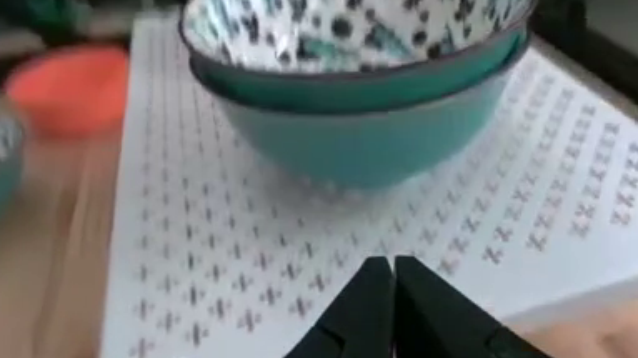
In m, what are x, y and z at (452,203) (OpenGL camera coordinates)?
(0.050, -0.009, -0.196)

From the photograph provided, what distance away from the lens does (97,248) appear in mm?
412

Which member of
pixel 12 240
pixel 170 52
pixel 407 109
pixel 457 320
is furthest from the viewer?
pixel 12 240

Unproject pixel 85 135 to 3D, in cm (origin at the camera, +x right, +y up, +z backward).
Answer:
(-23.5, 4.4, -55.2)

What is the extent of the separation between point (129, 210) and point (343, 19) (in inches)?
4.83

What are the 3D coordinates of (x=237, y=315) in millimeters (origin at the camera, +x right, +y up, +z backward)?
(-25, -42, -167)

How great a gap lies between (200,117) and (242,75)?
127 mm

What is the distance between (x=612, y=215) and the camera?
181 millimetres

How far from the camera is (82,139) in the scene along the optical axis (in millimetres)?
547

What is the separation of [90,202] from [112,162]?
0.057 m

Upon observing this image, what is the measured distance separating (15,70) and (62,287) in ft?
1.356

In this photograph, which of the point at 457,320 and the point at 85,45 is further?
the point at 85,45

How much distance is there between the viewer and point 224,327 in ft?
0.537

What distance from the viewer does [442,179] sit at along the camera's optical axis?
0.209 m

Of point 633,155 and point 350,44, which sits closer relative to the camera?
point 633,155

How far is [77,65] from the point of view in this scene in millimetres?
602

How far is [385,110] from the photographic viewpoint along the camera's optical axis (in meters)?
0.145

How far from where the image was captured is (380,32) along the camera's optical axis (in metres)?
0.237

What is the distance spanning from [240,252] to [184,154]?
75 mm

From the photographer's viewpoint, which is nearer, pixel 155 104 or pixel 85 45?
pixel 155 104

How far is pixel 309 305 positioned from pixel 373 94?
0.227 feet

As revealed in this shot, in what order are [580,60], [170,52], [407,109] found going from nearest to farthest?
[407,109] < [170,52] < [580,60]

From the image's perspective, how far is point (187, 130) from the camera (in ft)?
0.866
